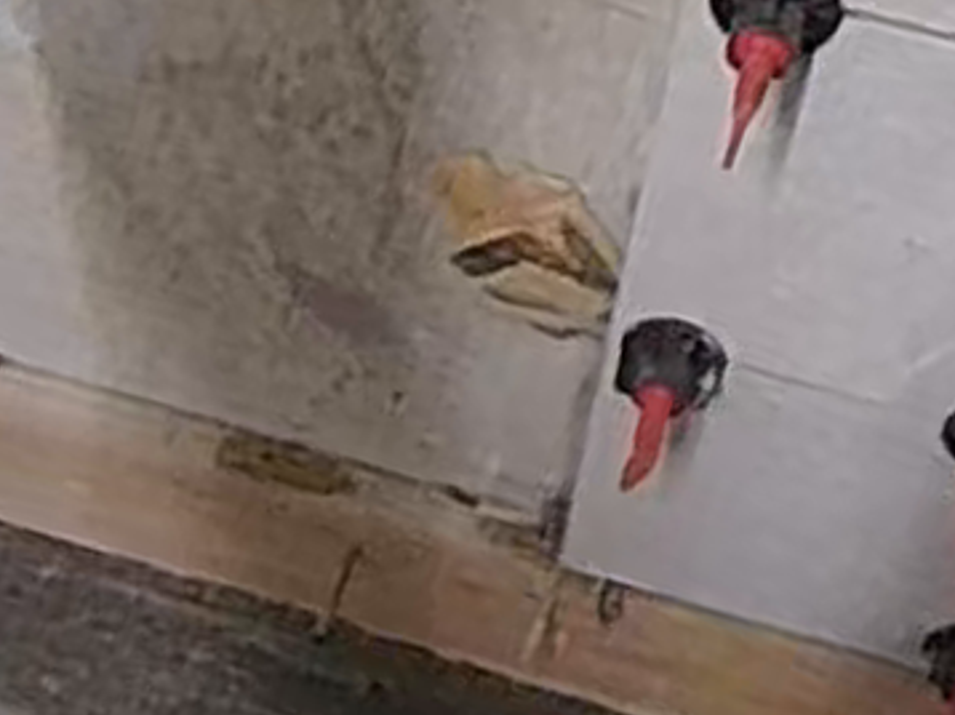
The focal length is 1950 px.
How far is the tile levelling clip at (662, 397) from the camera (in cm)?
58.4
